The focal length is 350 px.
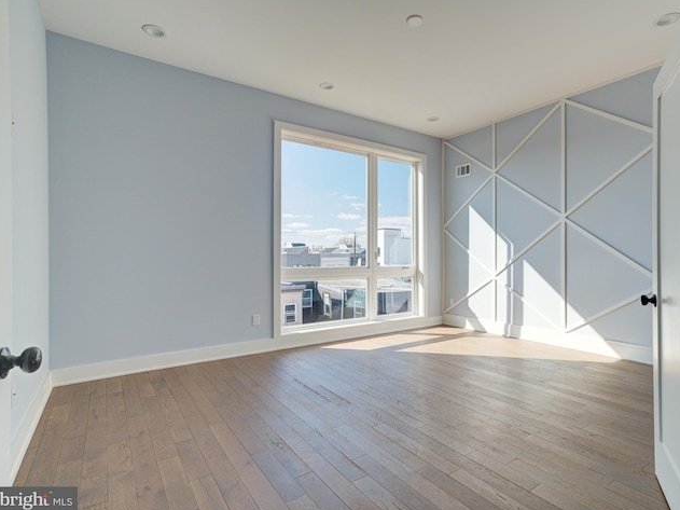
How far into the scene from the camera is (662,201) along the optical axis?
5.61 feet

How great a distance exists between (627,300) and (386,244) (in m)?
2.92

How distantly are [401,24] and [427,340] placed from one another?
3.57 meters

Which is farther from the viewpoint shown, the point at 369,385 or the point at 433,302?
the point at 433,302

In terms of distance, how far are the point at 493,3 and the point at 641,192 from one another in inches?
98.8

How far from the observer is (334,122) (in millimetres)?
4580

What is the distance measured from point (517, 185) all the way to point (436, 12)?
9.00 ft

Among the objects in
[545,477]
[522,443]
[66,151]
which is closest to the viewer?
[545,477]

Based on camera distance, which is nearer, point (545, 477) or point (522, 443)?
point (545, 477)

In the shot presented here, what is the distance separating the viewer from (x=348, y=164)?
4913mm

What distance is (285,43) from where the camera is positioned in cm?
311

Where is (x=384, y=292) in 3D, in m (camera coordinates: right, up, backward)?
(0.68, -0.58, -5.31)

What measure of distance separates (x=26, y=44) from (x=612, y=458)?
14.2ft

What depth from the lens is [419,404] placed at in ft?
8.55

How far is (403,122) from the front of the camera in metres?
5.05

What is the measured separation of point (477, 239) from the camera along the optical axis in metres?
5.21

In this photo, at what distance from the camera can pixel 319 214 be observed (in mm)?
4617

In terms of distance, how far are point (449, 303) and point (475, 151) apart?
94.7 inches

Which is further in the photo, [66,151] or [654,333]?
[66,151]

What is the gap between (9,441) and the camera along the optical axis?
0.82 m

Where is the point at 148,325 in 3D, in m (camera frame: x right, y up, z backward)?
(-1.85, -0.67, -3.32)

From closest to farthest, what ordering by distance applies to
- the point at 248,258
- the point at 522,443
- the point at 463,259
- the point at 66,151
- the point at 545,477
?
the point at 545,477
the point at 522,443
the point at 66,151
the point at 248,258
the point at 463,259

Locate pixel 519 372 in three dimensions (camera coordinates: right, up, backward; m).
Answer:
(1.73, -1.13, -3.33)
